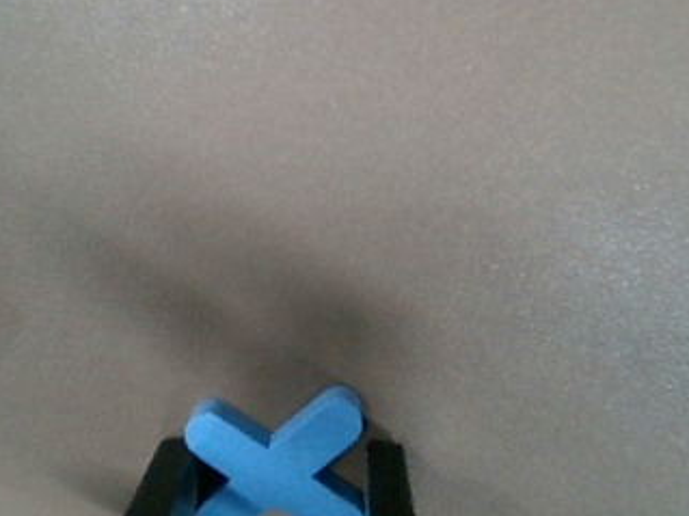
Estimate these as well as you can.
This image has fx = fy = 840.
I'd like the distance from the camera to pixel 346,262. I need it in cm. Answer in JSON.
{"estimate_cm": 15.4}
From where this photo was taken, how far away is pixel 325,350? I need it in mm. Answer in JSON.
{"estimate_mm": 157}
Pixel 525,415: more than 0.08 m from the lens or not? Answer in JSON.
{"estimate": true}
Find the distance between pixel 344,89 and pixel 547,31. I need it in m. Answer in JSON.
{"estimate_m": 0.037}
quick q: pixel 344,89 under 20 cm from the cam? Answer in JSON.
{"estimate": true}
